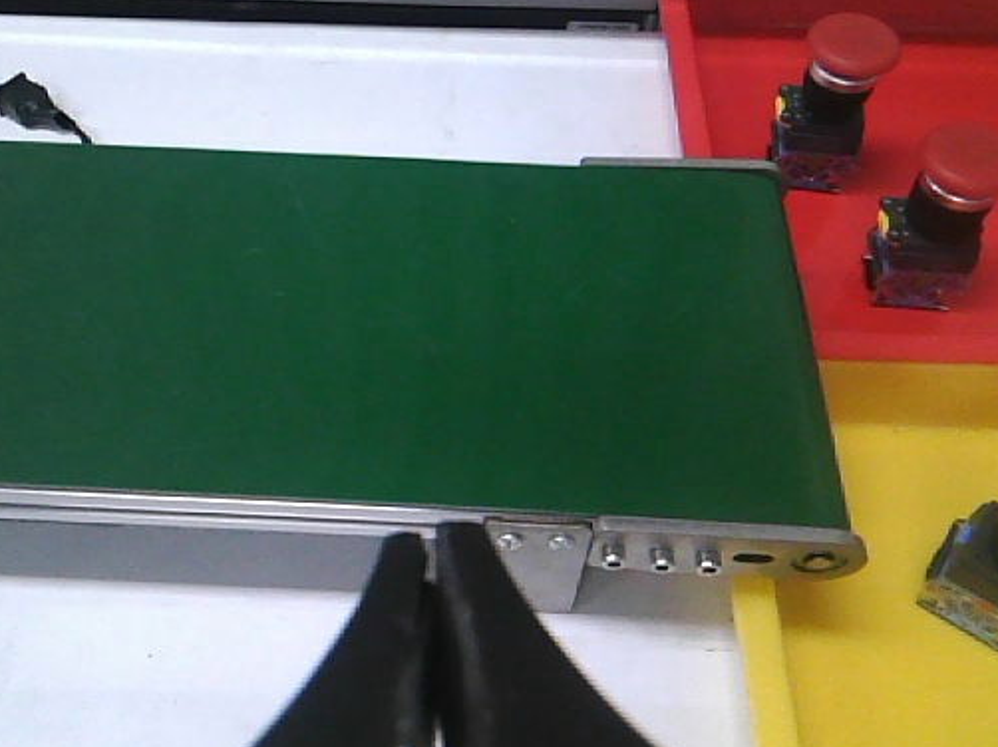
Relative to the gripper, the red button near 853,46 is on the right.
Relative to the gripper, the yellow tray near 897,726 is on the right.
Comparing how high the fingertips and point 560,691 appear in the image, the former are higher.
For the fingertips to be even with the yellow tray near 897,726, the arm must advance 16.1 centimeters.
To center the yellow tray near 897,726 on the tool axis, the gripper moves 15.0 centimeters right and 16.2 centimeters down.
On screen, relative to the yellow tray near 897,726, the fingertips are higher.
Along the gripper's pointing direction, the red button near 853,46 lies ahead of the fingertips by 32.9 centimeters.
